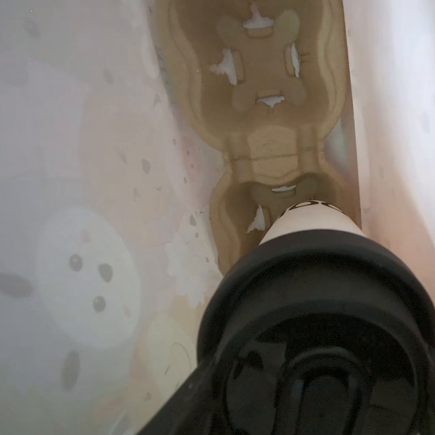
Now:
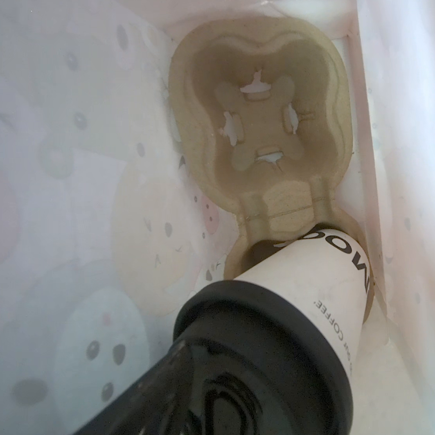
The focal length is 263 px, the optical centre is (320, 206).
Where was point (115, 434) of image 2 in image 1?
on the gripper
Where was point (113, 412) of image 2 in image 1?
on the gripper
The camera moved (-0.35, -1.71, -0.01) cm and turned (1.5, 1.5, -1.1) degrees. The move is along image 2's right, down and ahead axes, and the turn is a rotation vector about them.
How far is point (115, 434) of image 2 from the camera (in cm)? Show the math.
Match in image 1: it moves with the camera, so can't triangulate
Estimated depth ≈ 6.5 cm
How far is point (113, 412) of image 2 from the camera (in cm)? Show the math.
Match in image 1: it moves with the camera, so can't triangulate
Estimated depth ≈ 6.7 cm
